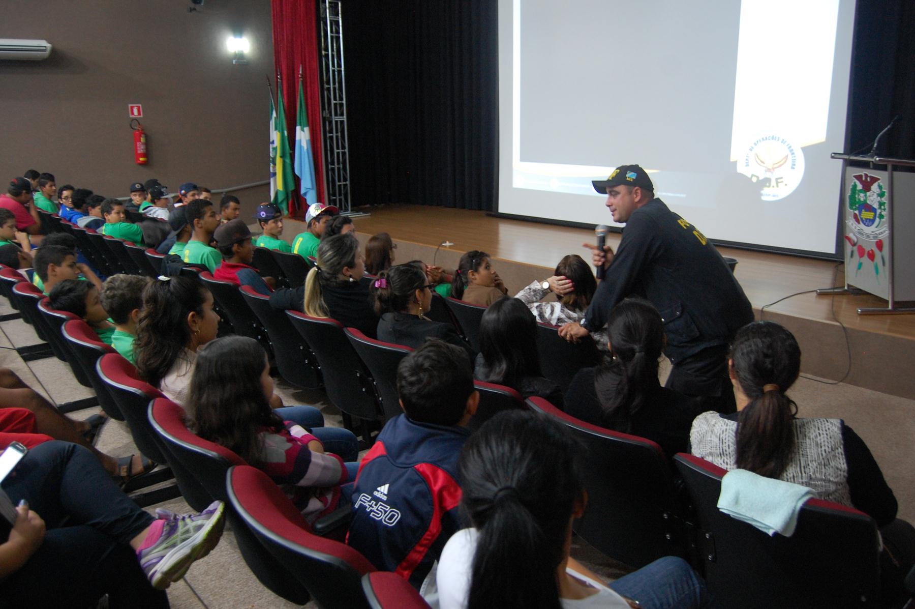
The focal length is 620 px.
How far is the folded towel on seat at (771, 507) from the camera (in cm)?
122.8
